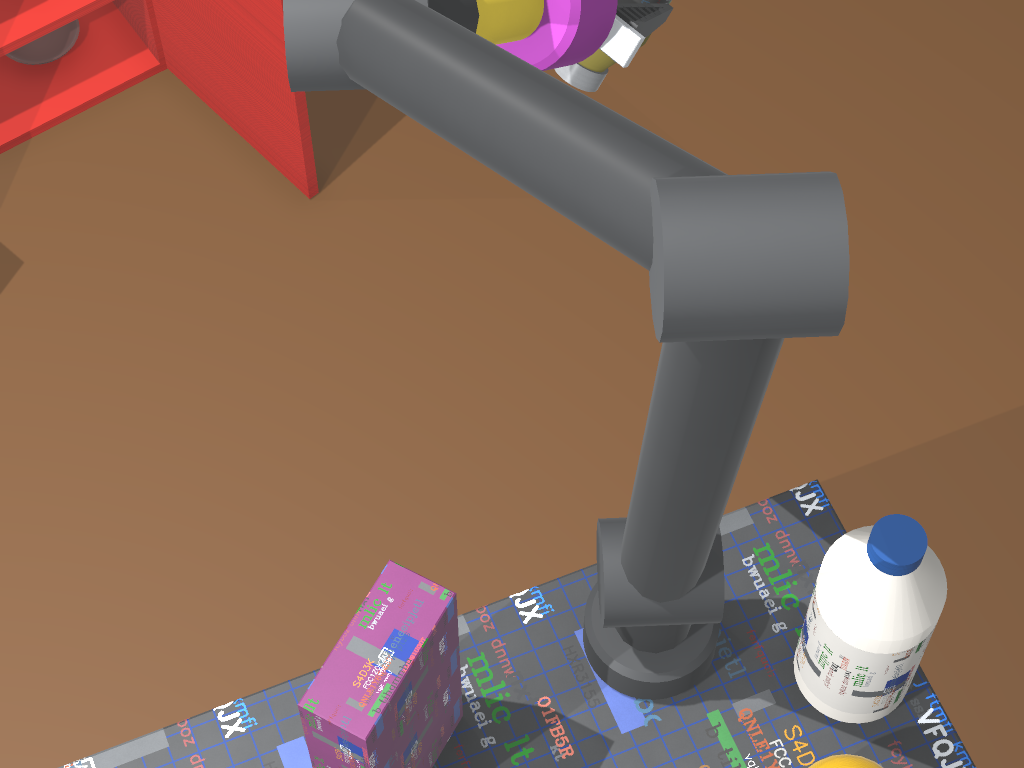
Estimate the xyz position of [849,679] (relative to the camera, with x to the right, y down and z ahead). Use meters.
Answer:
(0.190, 0.167, 1.179)

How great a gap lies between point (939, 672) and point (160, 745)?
3.682ft

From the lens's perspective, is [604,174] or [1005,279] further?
[1005,279]

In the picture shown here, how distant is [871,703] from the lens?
3.954 feet

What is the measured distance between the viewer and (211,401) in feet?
7.548

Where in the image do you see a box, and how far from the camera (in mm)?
[388, 679], 1058 mm

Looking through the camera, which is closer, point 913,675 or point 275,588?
point 913,675

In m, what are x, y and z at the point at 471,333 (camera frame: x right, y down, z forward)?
(-0.045, -0.057, 2.345)

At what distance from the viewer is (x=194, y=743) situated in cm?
122.5

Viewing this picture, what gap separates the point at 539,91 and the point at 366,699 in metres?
0.354

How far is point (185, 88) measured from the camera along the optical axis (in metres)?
2.519

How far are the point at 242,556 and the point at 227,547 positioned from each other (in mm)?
20

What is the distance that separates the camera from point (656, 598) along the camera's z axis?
1.142 meters

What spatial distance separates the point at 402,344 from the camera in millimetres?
2338

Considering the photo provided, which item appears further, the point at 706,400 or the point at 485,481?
the point at 485,481

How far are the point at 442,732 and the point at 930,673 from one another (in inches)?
41.47

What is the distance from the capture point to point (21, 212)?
2.428 metres

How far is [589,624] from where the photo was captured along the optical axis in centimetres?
122.7
